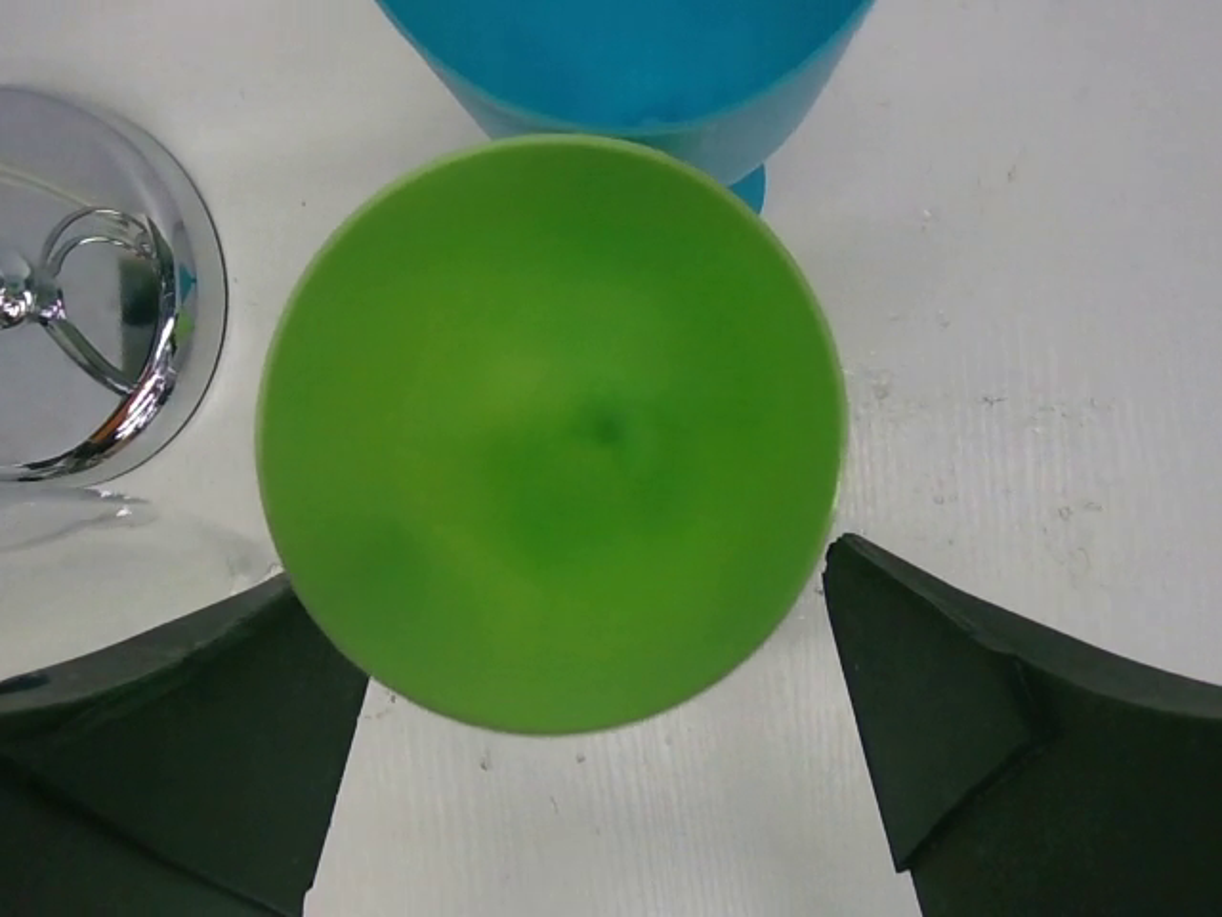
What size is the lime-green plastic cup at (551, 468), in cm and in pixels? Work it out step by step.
True span ~ 8.7 cm
Edges: (551, 136), (551, 732)
Apparent span = 732 - 136 = 596 px
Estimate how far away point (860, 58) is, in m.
0.254
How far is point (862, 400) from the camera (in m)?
0.261
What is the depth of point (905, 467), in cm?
26.1
